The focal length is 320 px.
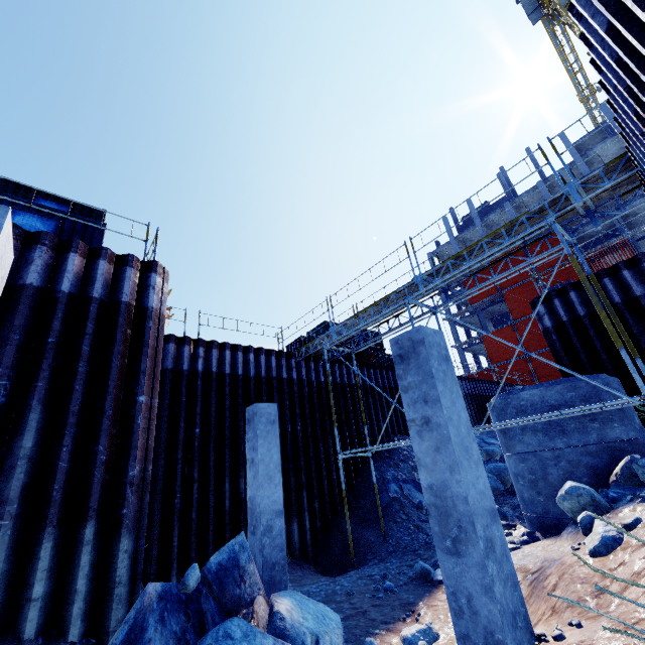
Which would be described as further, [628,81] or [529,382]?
[529,382]

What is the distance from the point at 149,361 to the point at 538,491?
986 centimetres

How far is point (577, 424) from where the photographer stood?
7.92 meters

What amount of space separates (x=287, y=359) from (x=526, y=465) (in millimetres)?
9116

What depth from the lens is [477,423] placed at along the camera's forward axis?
21.6 meters

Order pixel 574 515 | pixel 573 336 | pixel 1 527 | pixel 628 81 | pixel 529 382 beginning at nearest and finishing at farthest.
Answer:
pixel 628 81 < pixel 1 527 < pixel 574 515 < pixel 573 336 < pixel 529 382

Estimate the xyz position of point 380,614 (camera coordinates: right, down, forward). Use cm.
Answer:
(114, 574, 634)

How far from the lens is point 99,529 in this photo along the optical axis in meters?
5.20

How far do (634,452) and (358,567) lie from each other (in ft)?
25.7

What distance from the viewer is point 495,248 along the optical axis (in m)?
7.98

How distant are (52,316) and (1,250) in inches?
189

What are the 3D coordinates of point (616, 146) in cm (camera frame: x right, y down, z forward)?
(3254, -1948, 3572)

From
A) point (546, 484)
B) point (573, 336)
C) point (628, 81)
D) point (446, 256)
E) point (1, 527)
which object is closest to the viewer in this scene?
point (628, 81)

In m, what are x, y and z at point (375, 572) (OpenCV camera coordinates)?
(1.43, 6.76, 8.71)

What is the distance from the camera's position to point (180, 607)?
12.9ft

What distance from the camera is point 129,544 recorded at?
5320 mm

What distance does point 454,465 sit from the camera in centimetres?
397

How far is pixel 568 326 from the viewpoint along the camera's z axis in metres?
11.2

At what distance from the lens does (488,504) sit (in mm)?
3986

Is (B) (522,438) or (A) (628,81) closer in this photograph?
(A) (628,81)

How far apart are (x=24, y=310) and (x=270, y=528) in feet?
21.1

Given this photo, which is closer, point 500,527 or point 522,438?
point 500,527

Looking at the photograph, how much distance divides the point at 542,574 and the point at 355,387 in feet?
35.7
